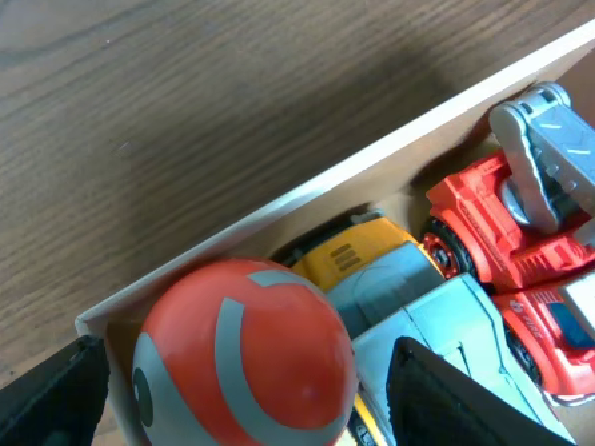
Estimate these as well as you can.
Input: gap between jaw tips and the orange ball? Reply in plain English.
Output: Distance from the claw tips to the orange ball is estimated at 0.3 inches.
